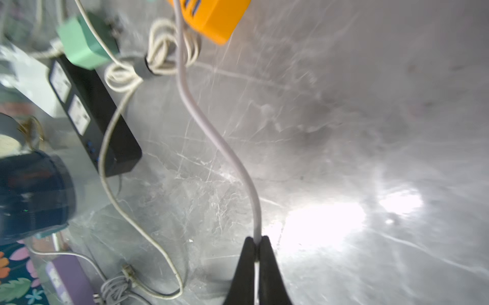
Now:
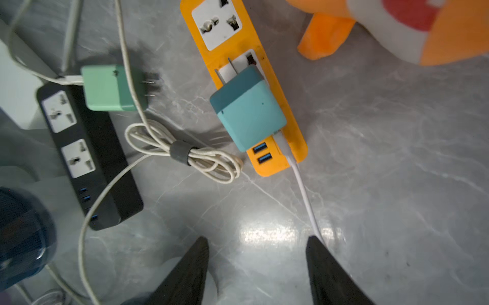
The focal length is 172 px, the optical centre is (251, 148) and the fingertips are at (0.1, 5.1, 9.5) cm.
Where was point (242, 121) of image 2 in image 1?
out of view
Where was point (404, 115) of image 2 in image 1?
out of view
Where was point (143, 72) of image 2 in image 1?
[108, 23]
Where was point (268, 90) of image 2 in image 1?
out of view
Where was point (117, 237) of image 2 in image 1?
[133, 192]
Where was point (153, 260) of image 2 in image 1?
[163, 204]
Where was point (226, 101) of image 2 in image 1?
out of view
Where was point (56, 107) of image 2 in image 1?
[59, 80]
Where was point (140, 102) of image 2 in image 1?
[104, 41]
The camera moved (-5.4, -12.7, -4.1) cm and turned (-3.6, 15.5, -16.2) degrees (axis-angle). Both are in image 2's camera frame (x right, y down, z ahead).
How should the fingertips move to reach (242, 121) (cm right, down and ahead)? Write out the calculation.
Match in image 1: out of view, so can't triangulate
Depth: about 12.1 cm
Right of the camera = (x - centre x) * depth / focal length = (242 - 251) * 12.1 / 172 = -0.6 cm
Down from the camera = (y - centre y) * depth / focal length = (121 - 148) * 12.1 / 172 = -1.9 cm
From the fingertips = (right, down, depth) - fingertips = (-0.6, -1.9, 12.1) - (0.1, 5.1, 9.5) = (-0.7, -7.0, 2.6) cm
Is that point where the fingertips would close? no
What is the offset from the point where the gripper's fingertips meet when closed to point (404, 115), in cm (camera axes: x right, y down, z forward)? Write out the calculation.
Match in image 1: out of view, so can't triangulate
Depth: about 15.2 cm
Right of the camera: about 13.5 cm
Down from the camera: about -2.7 cm
From the fingertips = (right, down, depth) - fingertips = (13.5, -2.7, 15.2) - (0.1, 5.1, 9.5) = (13.4, -7.8, 5.7) cm
Is that point where the fingertips would close? no
